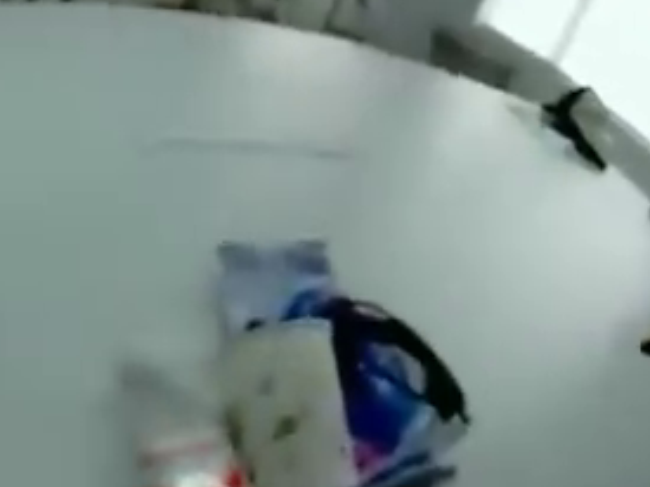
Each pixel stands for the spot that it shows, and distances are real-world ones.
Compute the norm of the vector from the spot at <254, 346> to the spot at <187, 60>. Looks like 63.8 centimeters.
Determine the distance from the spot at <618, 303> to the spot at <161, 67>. Around 77.2 centimeters.
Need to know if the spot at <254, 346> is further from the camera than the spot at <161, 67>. no
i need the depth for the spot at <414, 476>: I'd estimate 27.8 centimeters.
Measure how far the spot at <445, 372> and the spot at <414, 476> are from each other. Around 10.1 centimeters, point to point.
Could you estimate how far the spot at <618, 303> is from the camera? 69.0 centimeters, roughly.
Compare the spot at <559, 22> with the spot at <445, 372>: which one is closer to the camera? The spot at <445, 372> is nearer the lens.
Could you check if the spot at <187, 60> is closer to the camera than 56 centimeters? no
